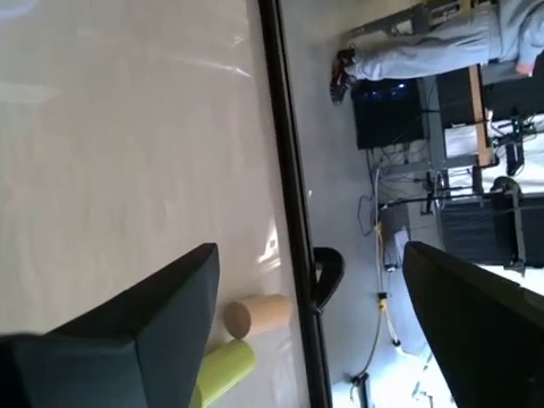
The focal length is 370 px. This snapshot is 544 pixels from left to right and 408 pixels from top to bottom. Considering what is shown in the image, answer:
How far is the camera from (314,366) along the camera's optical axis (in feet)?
1.354

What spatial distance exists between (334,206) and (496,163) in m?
1.580

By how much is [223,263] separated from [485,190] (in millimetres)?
3228

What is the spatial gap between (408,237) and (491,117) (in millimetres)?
1166

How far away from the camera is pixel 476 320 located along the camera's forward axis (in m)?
0.074

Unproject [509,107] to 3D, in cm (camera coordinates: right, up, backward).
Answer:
(192.7, 78.6, -295.5)

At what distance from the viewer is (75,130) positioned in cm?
22.6

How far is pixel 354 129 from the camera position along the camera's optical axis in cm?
279.8

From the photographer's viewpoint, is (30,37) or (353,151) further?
(353,151)

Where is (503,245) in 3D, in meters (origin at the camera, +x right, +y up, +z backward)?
(1.851, -0.330, -2.914)

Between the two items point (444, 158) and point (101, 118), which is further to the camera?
point (444, 158)

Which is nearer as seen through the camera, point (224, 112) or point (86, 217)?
point (86, 217)

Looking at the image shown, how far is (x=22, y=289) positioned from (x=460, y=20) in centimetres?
266.8

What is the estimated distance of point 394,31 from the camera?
283.6cm

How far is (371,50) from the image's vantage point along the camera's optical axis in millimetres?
2547

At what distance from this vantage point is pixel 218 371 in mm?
274

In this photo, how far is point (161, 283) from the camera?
79mm

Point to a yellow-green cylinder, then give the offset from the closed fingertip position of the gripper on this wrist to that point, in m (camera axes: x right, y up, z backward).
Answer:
(222, 368), offset (-0.048, -0.106, -0.168)
